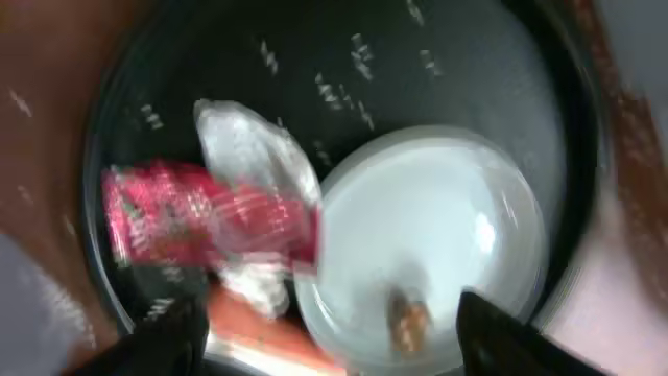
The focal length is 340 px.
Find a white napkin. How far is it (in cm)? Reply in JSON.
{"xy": [251, 141], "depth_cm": 21.5}
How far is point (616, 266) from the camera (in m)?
0.318
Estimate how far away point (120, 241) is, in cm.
21.6
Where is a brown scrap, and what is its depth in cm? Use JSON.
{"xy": [406, 320], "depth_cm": 25.7}
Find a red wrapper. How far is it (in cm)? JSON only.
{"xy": [198, 213], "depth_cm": 21.7}
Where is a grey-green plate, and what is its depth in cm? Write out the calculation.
Pixel: (428, 230)
Endpoints: (311, 334), (519, 171)
Apparent size = √((519 - 311)² + (334 - 171)²) = 264 px
Physical size ≈ 20.5 cm
Distance = focal length × physical size / apparent size = 340 × 20.5 / 264 = 26.4 cm
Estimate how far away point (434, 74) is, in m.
0.239
